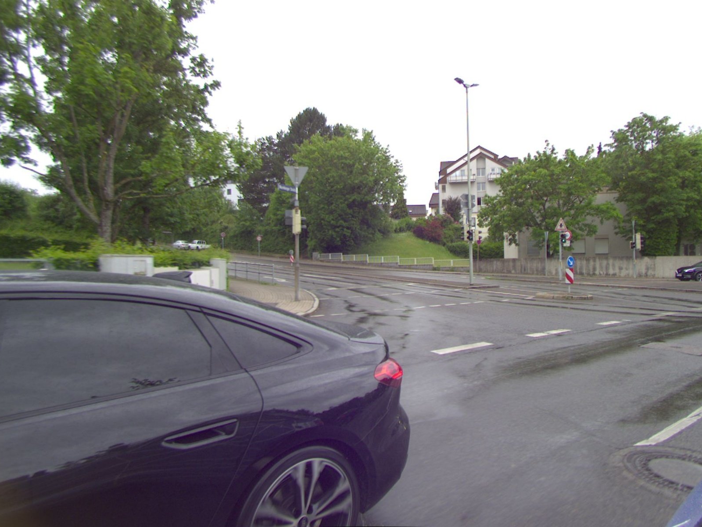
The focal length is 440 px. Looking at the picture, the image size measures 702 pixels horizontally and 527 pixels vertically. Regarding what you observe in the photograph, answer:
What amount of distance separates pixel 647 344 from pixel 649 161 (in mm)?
35429

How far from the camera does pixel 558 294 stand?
16795mm

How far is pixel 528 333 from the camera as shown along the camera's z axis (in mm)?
8863

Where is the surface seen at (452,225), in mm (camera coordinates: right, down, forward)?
(15747, -5649, 66494)

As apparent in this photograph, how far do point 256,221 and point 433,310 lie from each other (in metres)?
54.4

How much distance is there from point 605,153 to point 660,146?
6815 mm

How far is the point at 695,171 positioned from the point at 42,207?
49.4 metres

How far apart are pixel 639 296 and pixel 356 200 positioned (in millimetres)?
34590

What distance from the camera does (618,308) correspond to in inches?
525

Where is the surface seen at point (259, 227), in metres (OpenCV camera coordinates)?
(-12.72, -4.84, 61.36)

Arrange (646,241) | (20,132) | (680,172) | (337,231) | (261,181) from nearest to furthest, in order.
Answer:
1. (20,132)
2. (680,172)
3. (646,241)
4. (337,231)
5. (261,181)

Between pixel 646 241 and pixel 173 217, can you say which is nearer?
pixel 173 217

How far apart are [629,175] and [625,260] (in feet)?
25.1

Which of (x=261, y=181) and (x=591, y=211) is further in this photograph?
(x=261, y=181)

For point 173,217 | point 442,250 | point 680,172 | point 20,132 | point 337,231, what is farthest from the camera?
point 442,250

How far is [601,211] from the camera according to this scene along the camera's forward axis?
35282mm

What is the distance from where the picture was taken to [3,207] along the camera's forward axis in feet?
87.5

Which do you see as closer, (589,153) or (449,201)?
(589,153)

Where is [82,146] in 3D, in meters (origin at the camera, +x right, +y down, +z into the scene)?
(-10.12, -4.26, 16.89)

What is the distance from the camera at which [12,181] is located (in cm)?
2737

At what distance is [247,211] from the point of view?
64044 mm

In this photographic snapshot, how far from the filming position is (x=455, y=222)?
6672cm

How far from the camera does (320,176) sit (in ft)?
187
